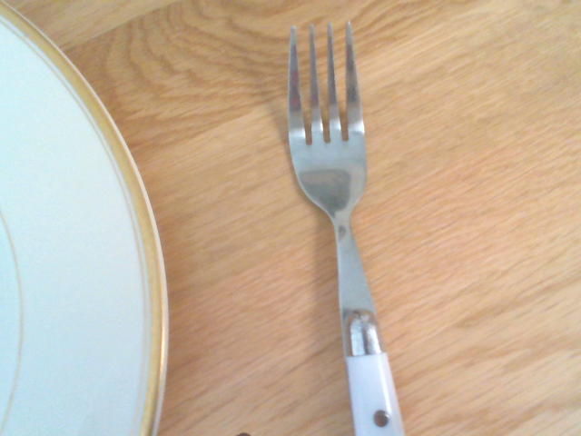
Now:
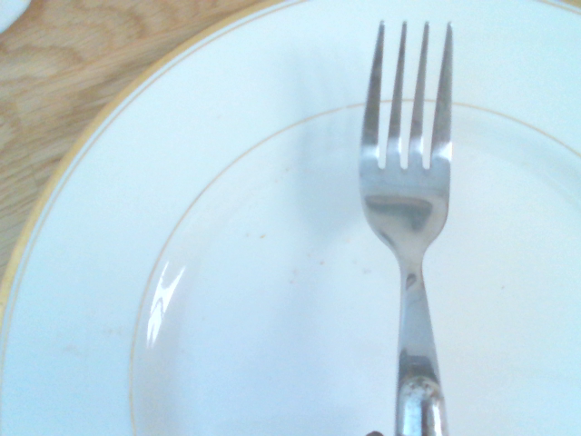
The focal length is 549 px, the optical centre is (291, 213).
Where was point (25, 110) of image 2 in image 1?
out of view
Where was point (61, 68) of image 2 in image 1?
out of view
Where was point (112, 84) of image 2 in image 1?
out of view
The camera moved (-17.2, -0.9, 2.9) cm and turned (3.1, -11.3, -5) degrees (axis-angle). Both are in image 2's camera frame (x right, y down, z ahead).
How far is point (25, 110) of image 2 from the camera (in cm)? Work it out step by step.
Same point in image 1: out of view, so can't triangulate
Depth ≈ 21.4 cm
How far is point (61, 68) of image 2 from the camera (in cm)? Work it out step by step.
Same point in image 1: out of view, so can't triangulate
Depth ≈ 21.8 cm
